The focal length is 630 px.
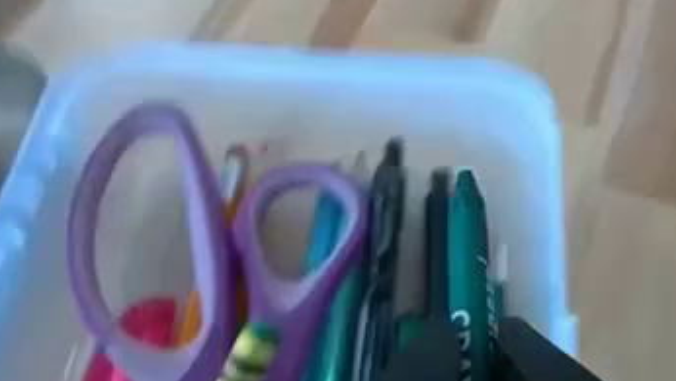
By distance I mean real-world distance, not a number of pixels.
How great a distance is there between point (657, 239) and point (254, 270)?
0.118 meters

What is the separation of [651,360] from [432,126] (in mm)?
99

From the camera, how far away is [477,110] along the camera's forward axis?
21.1cm

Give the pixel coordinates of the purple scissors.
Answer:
(219, 256)

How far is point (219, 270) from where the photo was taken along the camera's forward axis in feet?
0.536

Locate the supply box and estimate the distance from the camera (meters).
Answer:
(526, 100), 0.212 meters

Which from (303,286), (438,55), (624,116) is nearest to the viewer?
(303,286)

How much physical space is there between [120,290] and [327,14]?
126 millimetres

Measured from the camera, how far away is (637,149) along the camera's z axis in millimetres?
198

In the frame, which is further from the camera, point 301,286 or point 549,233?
point 549,233

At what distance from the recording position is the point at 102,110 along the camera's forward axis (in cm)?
22.5

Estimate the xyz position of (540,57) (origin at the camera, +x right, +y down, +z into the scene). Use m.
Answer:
(0.073, -0.048, 0.226)

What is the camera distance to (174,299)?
0.594ft

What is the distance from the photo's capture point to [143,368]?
155 mm

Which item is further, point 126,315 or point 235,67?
point 235,67

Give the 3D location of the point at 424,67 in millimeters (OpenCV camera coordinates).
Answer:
(31, -43, 224)

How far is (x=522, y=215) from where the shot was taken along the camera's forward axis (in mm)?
186

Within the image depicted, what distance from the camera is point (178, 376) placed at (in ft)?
0.492

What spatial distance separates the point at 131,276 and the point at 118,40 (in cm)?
10.2
